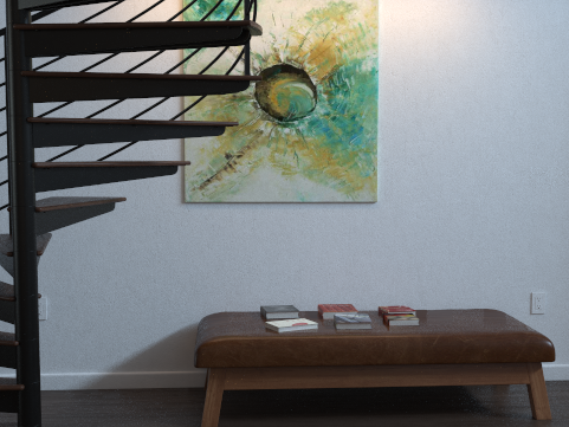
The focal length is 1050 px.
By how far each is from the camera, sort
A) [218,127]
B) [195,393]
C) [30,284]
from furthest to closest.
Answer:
[195,393] > [218,127] > [30,284]

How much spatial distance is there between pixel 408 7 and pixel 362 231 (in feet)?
4.24

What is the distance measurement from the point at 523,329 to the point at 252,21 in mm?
2223

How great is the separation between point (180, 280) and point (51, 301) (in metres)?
0.73

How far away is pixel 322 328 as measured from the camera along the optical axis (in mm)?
5339

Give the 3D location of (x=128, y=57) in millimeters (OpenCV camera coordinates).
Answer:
(-860, -861, 5896)

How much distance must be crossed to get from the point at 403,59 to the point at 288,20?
0.69 metres

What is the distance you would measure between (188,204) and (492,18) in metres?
2.03

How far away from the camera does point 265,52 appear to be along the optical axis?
5924mm

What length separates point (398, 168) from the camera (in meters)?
6.02

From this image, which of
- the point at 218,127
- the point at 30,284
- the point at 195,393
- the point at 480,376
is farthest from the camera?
the point at 195,393

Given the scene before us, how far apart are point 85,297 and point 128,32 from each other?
2.12 meters

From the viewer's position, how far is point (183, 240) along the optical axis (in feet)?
19.6

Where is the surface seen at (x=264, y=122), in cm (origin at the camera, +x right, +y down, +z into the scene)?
(-11, -51, 595)

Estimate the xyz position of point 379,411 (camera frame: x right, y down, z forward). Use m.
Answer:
(0.49, 1.03, 5.43)

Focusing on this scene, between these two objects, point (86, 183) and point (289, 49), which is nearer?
point (86, 183)

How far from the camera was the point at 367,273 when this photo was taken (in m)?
6.04

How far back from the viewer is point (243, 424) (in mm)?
5192

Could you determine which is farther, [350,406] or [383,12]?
[383,12]

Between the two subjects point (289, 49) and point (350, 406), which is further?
point (289, 49)

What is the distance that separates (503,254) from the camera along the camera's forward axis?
20.0 ft

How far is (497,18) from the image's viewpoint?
19.7ft

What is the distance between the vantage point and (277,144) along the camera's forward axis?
5960 mm
